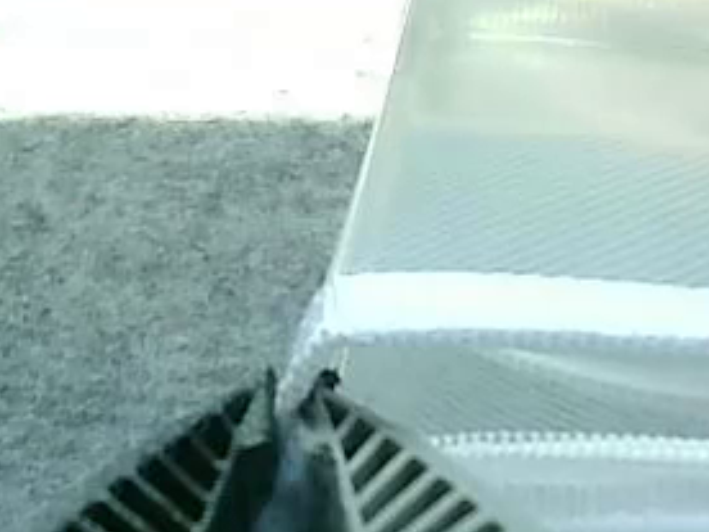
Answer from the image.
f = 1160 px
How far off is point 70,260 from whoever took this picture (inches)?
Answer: Close to 10.2 in.
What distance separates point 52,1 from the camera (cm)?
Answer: Maybe 31.2 cm.
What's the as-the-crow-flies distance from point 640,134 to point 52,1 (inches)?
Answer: Somewhere around 6.3 in.
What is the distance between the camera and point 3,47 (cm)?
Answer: About 30.1 cm from the camera.
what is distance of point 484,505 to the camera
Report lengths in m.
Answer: It's roughly 0.108 m from the lens.
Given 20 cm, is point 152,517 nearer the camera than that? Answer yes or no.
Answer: Yes
